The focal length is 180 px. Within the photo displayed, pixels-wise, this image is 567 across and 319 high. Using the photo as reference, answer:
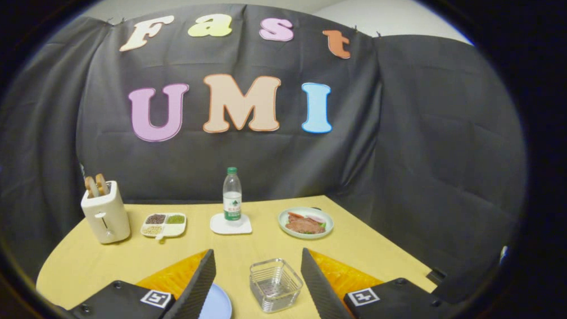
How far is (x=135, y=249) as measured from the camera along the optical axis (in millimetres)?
337

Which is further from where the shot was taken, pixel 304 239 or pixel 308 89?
pixel 308 89

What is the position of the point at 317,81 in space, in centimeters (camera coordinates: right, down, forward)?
(18.3, -45.6, 85.4)

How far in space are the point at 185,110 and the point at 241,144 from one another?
1.001 feet

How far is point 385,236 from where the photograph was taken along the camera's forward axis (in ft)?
2.716

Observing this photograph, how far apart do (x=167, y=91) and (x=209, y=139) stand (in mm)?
332

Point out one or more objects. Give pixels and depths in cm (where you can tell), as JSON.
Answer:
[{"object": "wire cutlery holder", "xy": [275, 284]}, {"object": "light blue plate", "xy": [214, 311], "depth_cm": 20.7}, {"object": "water bottle", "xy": [232, 196]}, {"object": "table", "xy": [376, 250], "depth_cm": 44.2}]

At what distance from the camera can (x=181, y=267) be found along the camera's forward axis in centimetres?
8.6

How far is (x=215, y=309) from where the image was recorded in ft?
0.699

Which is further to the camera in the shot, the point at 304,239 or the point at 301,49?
the point at 301,49

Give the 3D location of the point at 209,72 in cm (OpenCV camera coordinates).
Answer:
(-30.8, -45.6, 69.1)

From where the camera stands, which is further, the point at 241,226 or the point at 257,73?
the point at 257,73

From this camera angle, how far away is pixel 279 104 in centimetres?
81.7

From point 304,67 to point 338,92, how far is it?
22.8 cm

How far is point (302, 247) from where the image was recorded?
0.471m

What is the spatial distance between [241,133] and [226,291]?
0.684m

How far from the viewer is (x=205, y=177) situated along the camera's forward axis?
2.515ft

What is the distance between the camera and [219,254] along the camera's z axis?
16.07 inches
